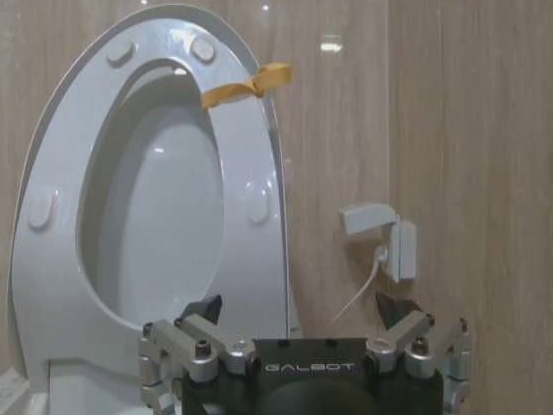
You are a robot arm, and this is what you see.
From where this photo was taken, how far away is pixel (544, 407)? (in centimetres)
About 32.8 cm

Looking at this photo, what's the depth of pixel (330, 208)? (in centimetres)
About 76.5 cm

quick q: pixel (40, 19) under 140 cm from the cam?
Yes

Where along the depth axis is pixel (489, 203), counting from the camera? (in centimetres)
About 42.8 cm

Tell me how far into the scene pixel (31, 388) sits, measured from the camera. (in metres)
About 0.467 m

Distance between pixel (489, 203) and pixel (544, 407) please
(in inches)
About 7.6 in

